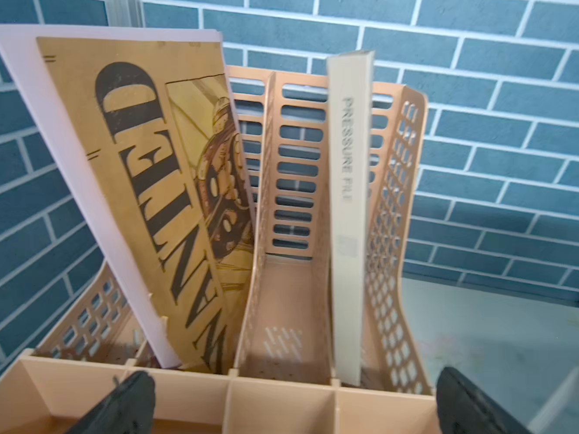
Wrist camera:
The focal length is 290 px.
What's the sideways correction so the jaws line up with the beige file?
A) right by 0.031 m
B) left by 0.031 m
Answer:
A
What's the remaining forward stroke to the beige file?
A) 0.090 m
B) 0.050 m
Answer:
A
In the image seen by the wrist camera, must the arm shift upward or downward to aim at the beige file?
A) up
B) down
Answer:
A
